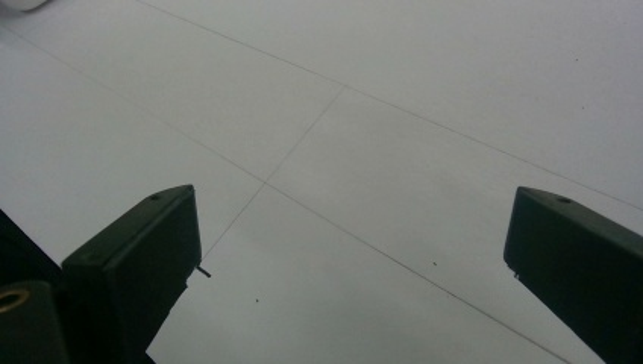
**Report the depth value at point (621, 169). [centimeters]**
Maybe 18.6 centimeters.

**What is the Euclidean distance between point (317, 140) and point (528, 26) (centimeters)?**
They're about 18.6 centimeters apart.

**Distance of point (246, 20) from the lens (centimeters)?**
That's 28.8 centimeters.

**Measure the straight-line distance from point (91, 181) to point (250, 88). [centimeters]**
Roughly 12.7 centimeters.

